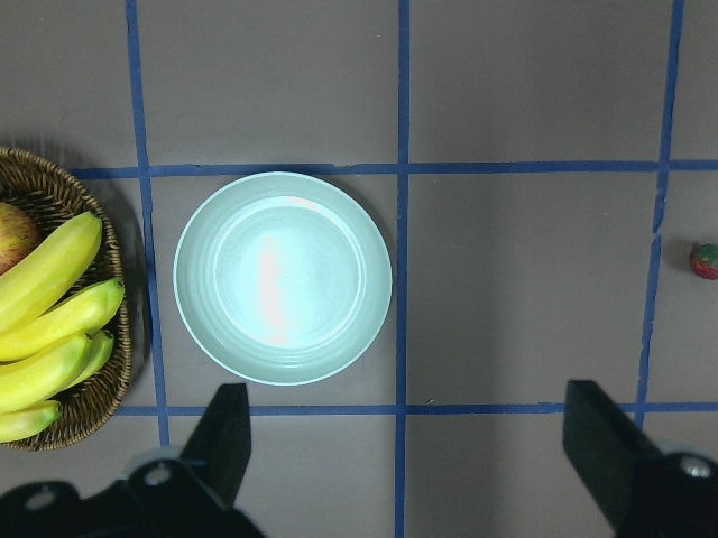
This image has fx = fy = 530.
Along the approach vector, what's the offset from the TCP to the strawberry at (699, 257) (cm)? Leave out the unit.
32.8
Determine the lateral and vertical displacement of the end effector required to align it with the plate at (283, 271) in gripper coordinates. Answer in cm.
left by 9.9; down by 3.5
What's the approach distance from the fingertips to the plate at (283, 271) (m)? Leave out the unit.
0.333
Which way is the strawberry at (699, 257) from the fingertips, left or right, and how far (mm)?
right by 283
